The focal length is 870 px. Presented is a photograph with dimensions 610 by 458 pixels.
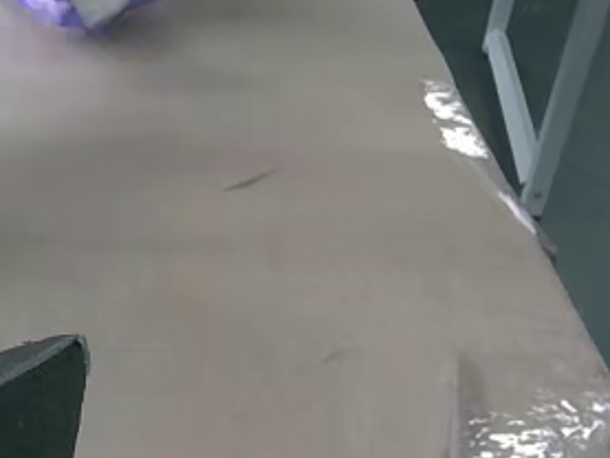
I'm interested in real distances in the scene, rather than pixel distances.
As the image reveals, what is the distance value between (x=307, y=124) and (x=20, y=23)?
0.16 m

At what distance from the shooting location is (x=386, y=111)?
0.41 m

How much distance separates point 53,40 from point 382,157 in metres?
0.17

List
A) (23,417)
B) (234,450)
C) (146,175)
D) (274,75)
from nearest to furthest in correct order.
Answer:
(23,417)
(234,450)
(146,175)
(274,75)

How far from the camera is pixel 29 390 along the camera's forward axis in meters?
0.08

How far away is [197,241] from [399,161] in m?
0.10

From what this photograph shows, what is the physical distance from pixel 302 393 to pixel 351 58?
0.745ft

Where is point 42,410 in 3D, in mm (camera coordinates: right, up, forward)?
(-26, -18, 85)

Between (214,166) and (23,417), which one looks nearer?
(23,417)

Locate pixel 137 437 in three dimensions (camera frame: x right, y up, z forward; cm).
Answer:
(-4.8, -6.0, 24.4)

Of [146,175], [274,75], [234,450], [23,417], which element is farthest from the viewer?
[274,75]

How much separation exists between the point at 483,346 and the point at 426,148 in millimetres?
122

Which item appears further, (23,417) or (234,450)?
(234,450)

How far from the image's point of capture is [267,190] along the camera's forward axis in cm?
34.8

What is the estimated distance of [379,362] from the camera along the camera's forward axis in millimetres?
277

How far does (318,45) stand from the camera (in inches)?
17.79

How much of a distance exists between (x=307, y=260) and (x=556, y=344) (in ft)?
0.30

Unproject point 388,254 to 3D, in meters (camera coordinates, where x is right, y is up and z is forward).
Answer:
(0.031, -0.010, 0.323)

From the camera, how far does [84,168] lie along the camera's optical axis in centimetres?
34.7

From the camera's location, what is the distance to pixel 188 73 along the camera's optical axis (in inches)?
16.40

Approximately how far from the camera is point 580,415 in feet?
0.88

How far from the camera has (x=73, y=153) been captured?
356 mm

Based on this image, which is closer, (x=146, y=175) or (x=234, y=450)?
(x=234, y=450)
